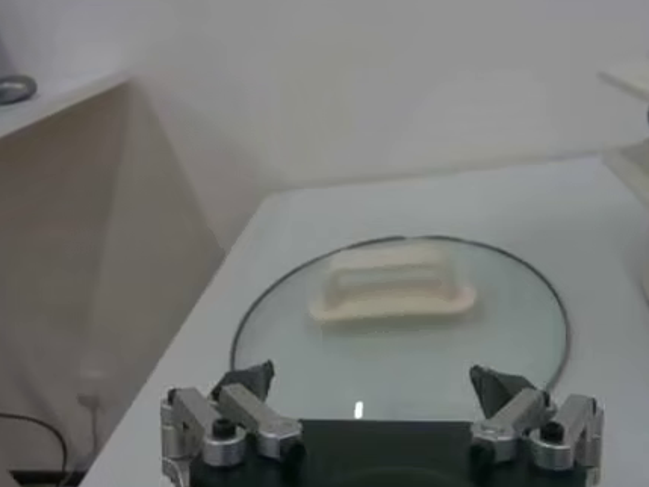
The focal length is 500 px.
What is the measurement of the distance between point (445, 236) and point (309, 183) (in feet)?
0.909

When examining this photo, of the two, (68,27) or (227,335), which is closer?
(227,335)

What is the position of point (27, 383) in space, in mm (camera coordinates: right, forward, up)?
(-649, 1120, -307)

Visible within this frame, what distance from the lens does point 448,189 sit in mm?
636

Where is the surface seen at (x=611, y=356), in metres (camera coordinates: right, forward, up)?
(0.209, 0.346, -0.082)

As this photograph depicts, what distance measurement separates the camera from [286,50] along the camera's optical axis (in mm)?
664

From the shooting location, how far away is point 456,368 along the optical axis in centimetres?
36.9

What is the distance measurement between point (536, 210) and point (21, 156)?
2.583ft

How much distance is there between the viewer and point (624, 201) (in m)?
0.517

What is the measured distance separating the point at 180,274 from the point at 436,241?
52.0 centimetres

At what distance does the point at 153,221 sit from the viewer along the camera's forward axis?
84.2 cm

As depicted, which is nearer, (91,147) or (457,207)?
(457,207)

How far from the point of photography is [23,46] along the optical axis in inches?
29.07

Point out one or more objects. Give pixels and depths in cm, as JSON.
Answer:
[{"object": "lid", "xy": [519, 327], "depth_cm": 38.9}]

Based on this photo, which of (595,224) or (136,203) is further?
(136,203)

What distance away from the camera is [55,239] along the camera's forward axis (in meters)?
0.905

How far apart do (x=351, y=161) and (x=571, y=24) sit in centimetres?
32.5

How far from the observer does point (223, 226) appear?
32.26 inches
